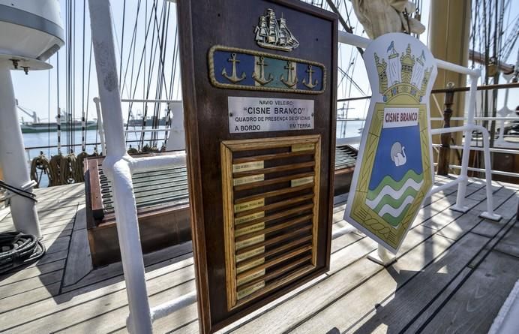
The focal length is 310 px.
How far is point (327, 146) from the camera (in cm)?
105.2
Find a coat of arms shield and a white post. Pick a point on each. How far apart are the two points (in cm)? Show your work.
Coat of arms shield: pixel (394, 141), depth ≈ 124.1 cm
White post: pixel (467, 147), depth ≈ 196.6 cm
Offset across the image ≈ 78.3 cm
Depth offset = 196.6 - 124.1 = 72.5 cm
Total distance = √(offset across the image² + depth offset²) = √(78.3² + 72.5²) = 106.7 cm
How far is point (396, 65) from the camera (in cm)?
117.8
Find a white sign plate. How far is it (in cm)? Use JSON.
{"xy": [269, 114], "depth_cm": 90.4}
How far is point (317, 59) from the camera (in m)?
0.97
